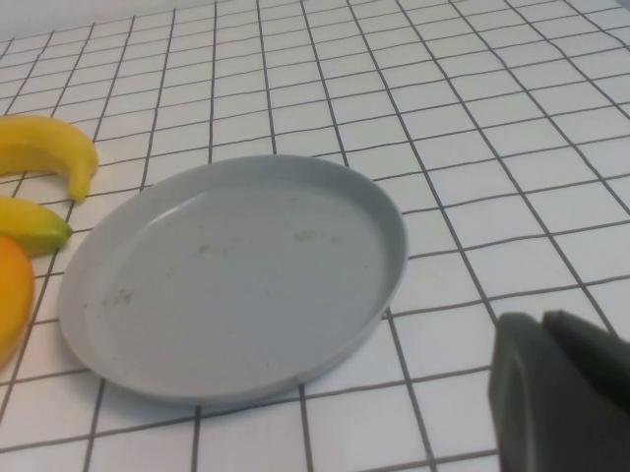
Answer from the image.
Q1. What's the camera depth reading for the surface at (469, 180)? Give it in inches. No need to be exact.
A1. 15 inches

Q2. What's the camera depth reading for the surface at (84, 392)? Give it in inches. No need to be exact.
A2. 12 inches

Q3. What's the camera depth reading for the surface at (586, 57)? Give it in inches. No need to be exact.
A3. 19 inches

Q4. What's the camera depth reading for the surface at (90, 350)? Give it in inches. No need to be exact.
A4. 12 inches

Q5. What's the camera depth reading for the surface at (394, 204)? Give it in inches. No need to be exact.
A5. 14 inches

Q6. What's the camera depth reading for the surface at (61, 380)? Give it in inches. No need to be exact.
A6. 12 inches

